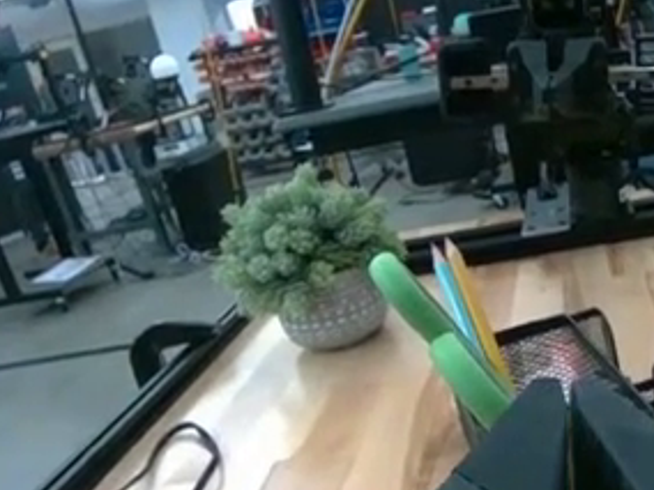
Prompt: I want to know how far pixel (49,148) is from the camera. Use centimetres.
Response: 422 cm

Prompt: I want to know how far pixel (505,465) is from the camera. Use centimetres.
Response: 7 cm

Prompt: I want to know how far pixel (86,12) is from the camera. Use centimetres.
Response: 446 cm

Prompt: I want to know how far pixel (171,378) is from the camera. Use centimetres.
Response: 54 cm

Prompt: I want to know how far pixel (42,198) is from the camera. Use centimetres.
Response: 430 cm

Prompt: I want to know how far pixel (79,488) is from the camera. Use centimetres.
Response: 45 cm

